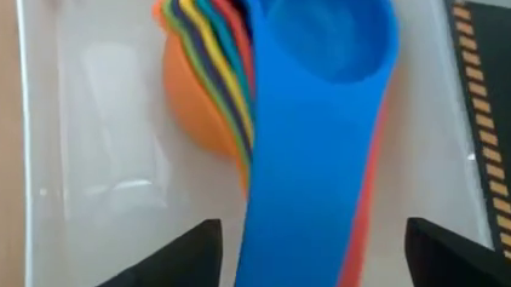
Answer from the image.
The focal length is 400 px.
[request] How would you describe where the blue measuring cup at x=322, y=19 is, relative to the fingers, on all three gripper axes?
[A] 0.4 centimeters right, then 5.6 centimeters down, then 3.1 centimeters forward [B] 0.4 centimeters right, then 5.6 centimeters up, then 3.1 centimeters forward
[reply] B
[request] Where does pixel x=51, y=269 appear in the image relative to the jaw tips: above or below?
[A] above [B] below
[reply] B
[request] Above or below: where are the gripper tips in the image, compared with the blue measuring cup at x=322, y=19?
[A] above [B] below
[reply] B
